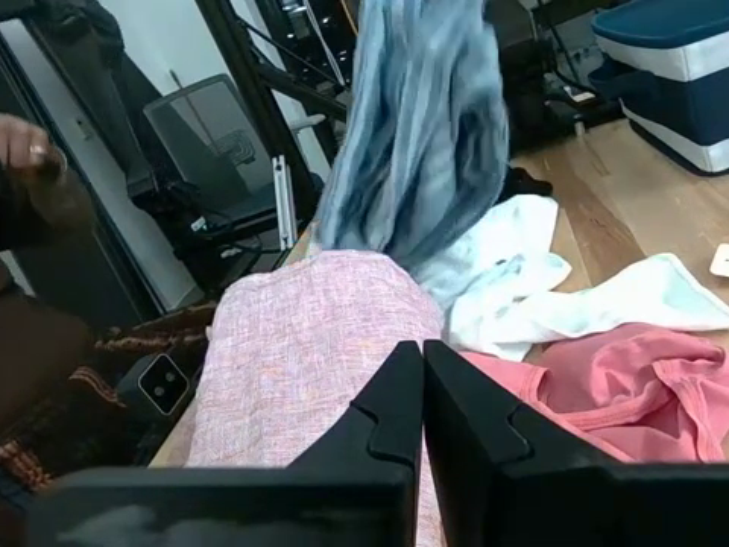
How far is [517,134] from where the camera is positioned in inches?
27.02

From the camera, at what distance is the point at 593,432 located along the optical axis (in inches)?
9.65

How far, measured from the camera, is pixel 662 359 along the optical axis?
0.262 m

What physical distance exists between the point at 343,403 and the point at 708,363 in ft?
0.637

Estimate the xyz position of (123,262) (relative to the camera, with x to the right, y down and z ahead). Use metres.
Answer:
(-1.404, -0.067, 2.904)

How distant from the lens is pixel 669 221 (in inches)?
15.86

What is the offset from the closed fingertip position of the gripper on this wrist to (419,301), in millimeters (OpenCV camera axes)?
(24, 0, 229)

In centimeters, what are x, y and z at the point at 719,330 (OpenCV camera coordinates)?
(21.3, 3.4, 28.6)

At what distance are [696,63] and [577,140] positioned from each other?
10.36 inches

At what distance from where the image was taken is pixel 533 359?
12.77 inches

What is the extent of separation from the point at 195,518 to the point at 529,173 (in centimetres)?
62.7

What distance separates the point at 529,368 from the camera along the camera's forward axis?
29.7 centimetres

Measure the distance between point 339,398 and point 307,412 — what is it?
0.057 ft

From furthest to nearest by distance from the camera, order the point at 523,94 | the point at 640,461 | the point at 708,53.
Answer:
the point at 523,94
the point at 708,53
the point at 640,461

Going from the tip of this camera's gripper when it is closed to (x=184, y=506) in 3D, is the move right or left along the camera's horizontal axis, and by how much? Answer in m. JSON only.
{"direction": "left", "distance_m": 0.027}

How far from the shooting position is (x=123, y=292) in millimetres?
2851

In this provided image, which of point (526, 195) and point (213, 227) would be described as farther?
point (213, 227)

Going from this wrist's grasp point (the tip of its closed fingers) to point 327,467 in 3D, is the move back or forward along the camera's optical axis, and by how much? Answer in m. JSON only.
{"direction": "back", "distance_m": 0.053}

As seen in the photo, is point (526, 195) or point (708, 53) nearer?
point (708, 53)

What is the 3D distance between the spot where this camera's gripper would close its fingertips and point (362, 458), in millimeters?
52

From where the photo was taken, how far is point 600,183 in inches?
20.13

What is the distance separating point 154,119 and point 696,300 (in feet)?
8.919

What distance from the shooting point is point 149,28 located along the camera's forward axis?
349.9 cm

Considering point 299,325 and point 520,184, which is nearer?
point 299,325

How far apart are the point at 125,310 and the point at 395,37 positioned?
292.9 centimetres

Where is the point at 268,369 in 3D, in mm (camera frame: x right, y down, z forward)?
(-54, 54, 276)

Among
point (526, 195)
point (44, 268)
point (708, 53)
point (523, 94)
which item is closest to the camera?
point (708, 53)
